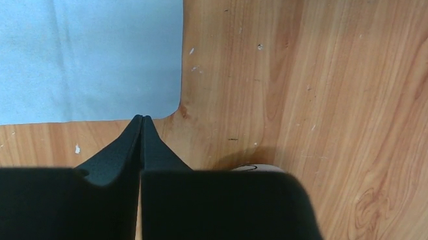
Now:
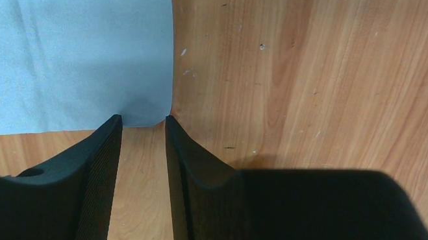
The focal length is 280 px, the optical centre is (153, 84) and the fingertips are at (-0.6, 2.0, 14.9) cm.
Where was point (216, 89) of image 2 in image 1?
[220, 85]
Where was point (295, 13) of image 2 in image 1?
[288, 17]
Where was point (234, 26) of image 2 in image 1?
[235, 28]
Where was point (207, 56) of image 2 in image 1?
[212, 55]
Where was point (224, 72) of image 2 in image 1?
[227, 69]
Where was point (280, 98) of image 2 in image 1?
[278, 93]
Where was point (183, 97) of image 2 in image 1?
[190, 91]
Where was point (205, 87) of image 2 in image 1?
[210, 83]
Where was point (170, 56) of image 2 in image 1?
[180, 55]
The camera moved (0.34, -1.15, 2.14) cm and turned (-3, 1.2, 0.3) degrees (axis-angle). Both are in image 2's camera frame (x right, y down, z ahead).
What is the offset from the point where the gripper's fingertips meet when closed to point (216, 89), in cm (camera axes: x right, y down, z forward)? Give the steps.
Match in image 1: (220, 85)
Lens distortion: small
With the camera's turn undone = (220, 85) rotated by (3, -1.2, -0.3) degrees = (214, 70)
Shift in y = 70 - 89 = -19 px
Pixels from centre = 70 - 84 = -14 px
Depth = (focal length * move down - pixels from centre * move ahead) / shift = (280 * (-1.15) - (-14) * 2.14) / (-19) = (-322 - (-29.96)) / (-19) = -292.04 / (-19) = 15.4 cm
Right of the camera = (x - centre x) * depth / focal length = (216 - 153) * 15.4 / 280 = 3.5 cm
Down from the camera = (y - centre y) * depth / focal length = (89 - 84) * 15.4 / 280 = 0.3 cm
From the fingertips = (right, down, depth) - fingertips = (3.5, 0.3, 15.4) - (-0.6, 2.0, 14.9) = (4.1, -1.7, 0.5) cm
Between the fingers? no
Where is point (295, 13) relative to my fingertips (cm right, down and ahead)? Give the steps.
Match in image 1: (288, 17)
Lens distortion: small
With the camera's turn undone = (288, 17) rotated by (3, -1.2, -0.3) degrees = (282, 1)
Shift in x = 282 - 295 = -13 px
Pixels from centre = 282 - 153 = 129 px
Depth = (focal length * move right - pixels from centre * move ahead) / shift = (280 * 0.34 - 129 * 2.14) / (-13) = (95.2 - 276.06) / (-13) = -180.86 / (-13) = 13.9 cm
Right of the camera = (x - centre x) * depth / focal length = (295 - 153) * 13.9 / 280 = 7.0 cm
Down from the camera = (y - centre y) * depth / focal length = (13 - 84) * 13.9 / 280 = -3.5 cm
From the fingertips = (right, down, depth) - fingertips = (7.0, -3.5, 13.9) - (-0.6, 2.0, 14.9) = (7.6, -5.5, -1.0) cm
Between the fingers? no
